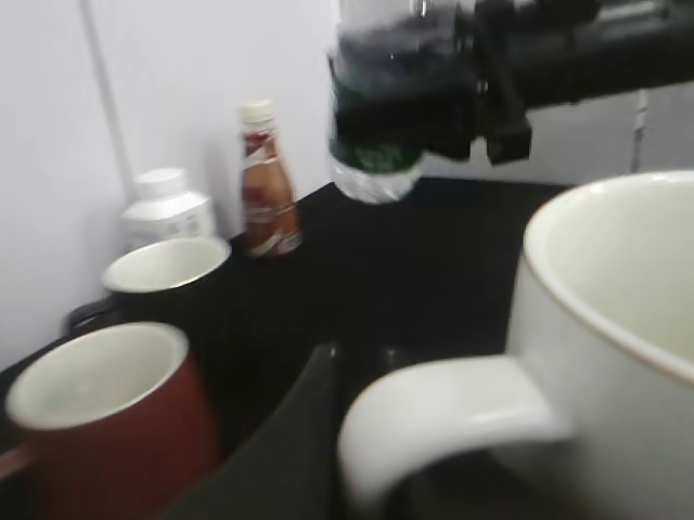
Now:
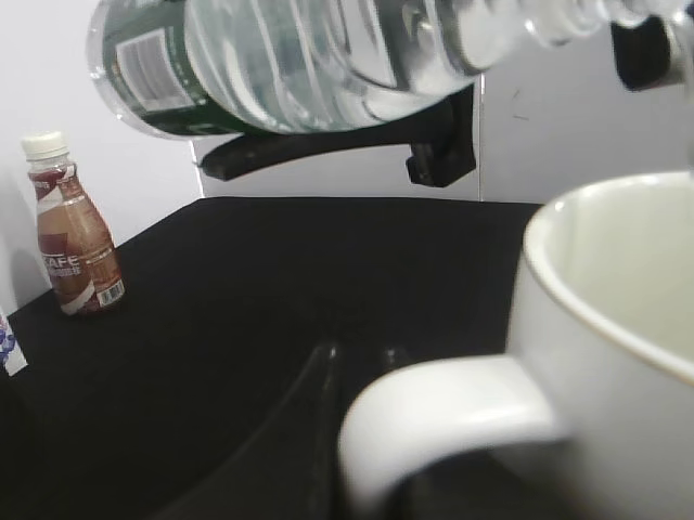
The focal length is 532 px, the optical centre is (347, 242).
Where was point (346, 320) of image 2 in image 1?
[452, 316]
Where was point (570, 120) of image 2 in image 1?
[682, 121]
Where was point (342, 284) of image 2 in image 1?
[444, 281]
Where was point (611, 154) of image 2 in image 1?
out of view
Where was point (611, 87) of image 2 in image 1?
out of view
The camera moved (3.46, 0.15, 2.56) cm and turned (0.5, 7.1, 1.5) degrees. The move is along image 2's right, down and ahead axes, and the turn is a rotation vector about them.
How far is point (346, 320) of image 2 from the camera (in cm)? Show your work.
Match in image 1: (452, 316)
Lens distortion: small
Corrected for the turn = (452, 316) rotated by (-0.5, -7.1, -1.5) degrees = (387, 318)
Parallax in x = 387 - 346 = 41 px
Pixels from centre = 387 - 347 = 40 px
Depth = (focal length * move right - pixels from centre * move ahead) / parallax = (532 * 3.46 - 40 * 2.56) / 41 = (1840.72 - 102.4) / 41 = 1738.32 / 41 = 42.4 cm
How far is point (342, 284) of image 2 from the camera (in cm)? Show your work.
Match in image 1: (444, 281)
Lens distortion: small
Corrected for the turn = (444, 281) rotated by (-0.5, -7.1, -1.5) degrees = (378, 283)
Parallax in x = 378 - 342 = 36 px
Pixels from centre = 378 - 347 = 31 px
Depth = (focal length * move right - pixels from centre * move ahead) / parallax = (532 * 3.46 - 31 * 2.56) / 36 = (1840.72 - 79.36) / 36 = 1761.36 / 36 = 48.9 cm
